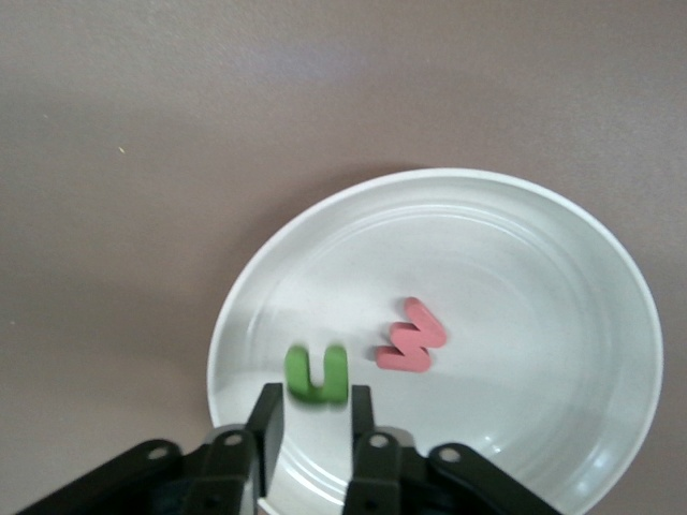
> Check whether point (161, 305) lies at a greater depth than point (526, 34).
Yep.
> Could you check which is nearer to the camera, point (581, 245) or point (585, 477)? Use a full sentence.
Depth-wise, of point (581, 245) and point (585, 477), the nearer is point (581, 245).
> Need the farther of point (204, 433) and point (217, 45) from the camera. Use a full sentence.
Of the pair point (204, 433) and point (217, 45), the one farther out is point (204, 433).
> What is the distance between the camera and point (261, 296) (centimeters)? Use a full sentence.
The range from the camera to point (261, 296) is 18.1 cm.
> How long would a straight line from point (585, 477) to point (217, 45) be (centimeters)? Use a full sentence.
In the real scene, point (585, 477) and point (217, 45) are separated by 25.9 cm, point to point.
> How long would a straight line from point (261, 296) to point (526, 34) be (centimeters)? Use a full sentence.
As the crow flies, point (261, 296) to point (526, 34) is 15.5 cm.
